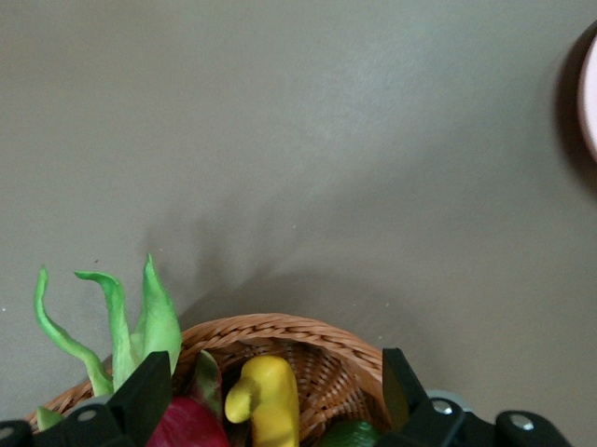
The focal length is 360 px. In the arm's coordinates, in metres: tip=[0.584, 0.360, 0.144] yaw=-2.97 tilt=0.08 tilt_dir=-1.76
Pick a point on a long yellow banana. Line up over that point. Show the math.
Long yellow banana: pixel (264, 396)
Going straight down, the gripper lands at: (282, 288)
Gap right in the picture ≈ -0.010 m
Gap up in the picture ≈ -0.047 m
Picture right, in the arm's axes = (cos(yaw), sin(yaw)) = (cos(-2.97), sin(-2.97)) = (-0.985, -0.171)
Picture up, in the arm's axes = (-sin(yaw), cos(yaw)) = (0.171, -0.985)
Move = gap right · picture right + gap up · picture up = -0.010 · (-0.985, -0.171) + (-0.047) · (0.171, -0.985) = (0.002, 0.048) m
Goal = tip + move = (0.584, 0.360) + (0.002, 0.048) = (0.586, 0.408) m
Distance to move = √(0.002² + 0.048²) = 0.048 m
Lined up before moving (within 0.02 m)? 0.048 ≥ 0.02, so no
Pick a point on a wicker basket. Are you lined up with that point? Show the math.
Wicker basket: pixel (337, 367)
Going straight down, the gripper lands at: (282, 288)
Gap right in the picture ≈ 0.045 m
Gap up in the picture ≈ -0.065 m
Picture right, in the arm's axes = (cos(yaw), sin(yaw)) = (cos(-2.97), sin(-2.97)) = (-0.985, -0.171)
Picture up, in the arm's axes = (-sin(yaw), cos(yaw)) = (0.171, -0.985)
Move = gap right · picture right + gap up · picture up = 0.045 · (-0.985, -0.171) + (-0.065) · (0.171, -0.985) = (-0.055, 0.056) m
Goal = tip + move = (0.584, 0.360) + (-0.055, 0.056) = (0.529, 0.416) m
Distance to move = √((-0.055)² + 0.056²) = 0.078 m
Lined up (within 0.02 m)? 0.078 ≥ 0.02, so no
